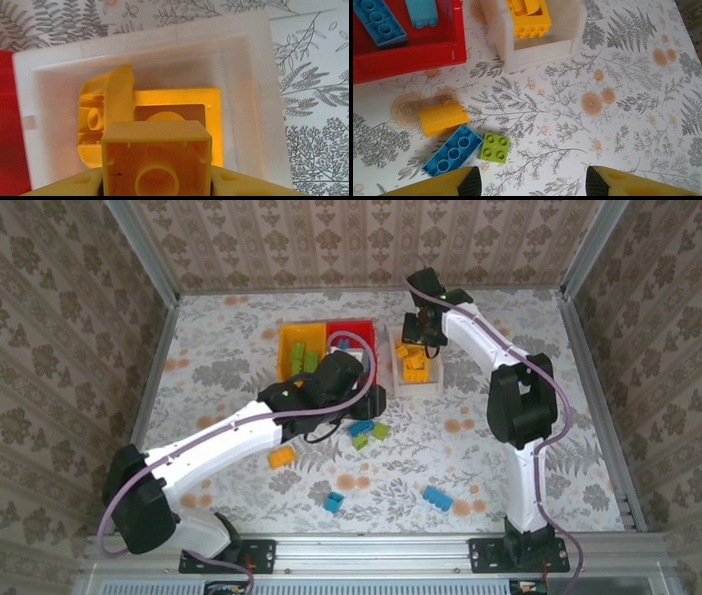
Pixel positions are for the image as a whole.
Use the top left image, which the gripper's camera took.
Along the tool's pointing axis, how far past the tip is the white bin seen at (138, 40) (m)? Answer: 0.040m
